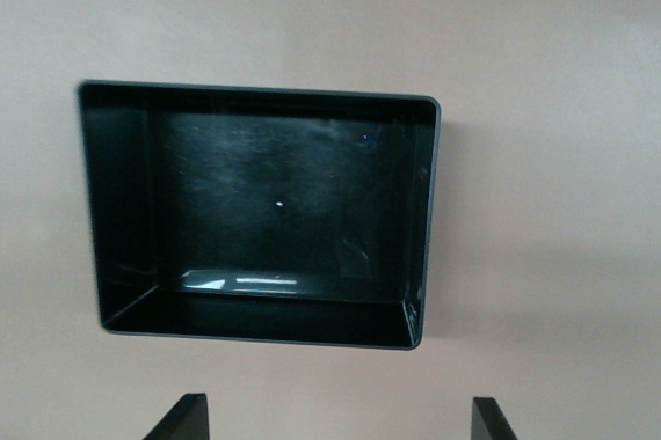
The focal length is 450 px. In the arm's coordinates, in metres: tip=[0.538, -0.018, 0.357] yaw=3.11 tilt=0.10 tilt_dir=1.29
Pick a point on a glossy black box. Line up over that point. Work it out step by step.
Glossy black box: at (423, 232)
Going straight down, the gripper lands at: (369, 229)
Offset right in the image ~ 0.055 m
Offset up in the image ~ 0.011 m
Image right, in the arm's axes = (cos(yaw), sin(yaw)) = (cos(3.11), sin(3.11)) = (-1.000, 0.032)
Image up, in the arm's axes = (-sin(yaw), cos(yaw)) = (-0.032, -1.000)
Move = offset right * image right + offset up * image up = 0.055 * (-1.000, 0.032) + 0.011 * (-0.032, -1.000) = (-0.055, -0.009) m
New position = tip + move = (0.538, -0.018) + (-0.055, -0.009) = (0.483, -0.027) m
Distance to move = sqrt((-0.055)**2 + (-0.009)**2) = 0.056 m
Lined up already (within 0.02 m)? 0.056 >= 0.02, so no
